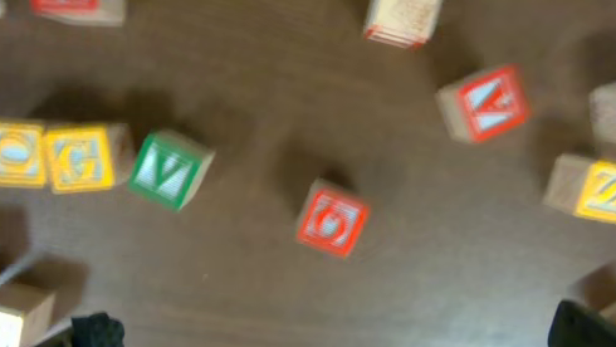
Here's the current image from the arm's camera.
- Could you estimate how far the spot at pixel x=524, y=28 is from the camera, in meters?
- 0.237m
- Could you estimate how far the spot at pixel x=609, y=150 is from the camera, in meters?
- 0.248m
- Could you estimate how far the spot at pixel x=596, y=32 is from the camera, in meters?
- 0.238m
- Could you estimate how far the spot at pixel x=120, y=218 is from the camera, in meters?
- 0.248m
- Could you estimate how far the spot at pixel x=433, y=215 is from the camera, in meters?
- 0.254m
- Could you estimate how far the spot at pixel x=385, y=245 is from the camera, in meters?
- 0.256m
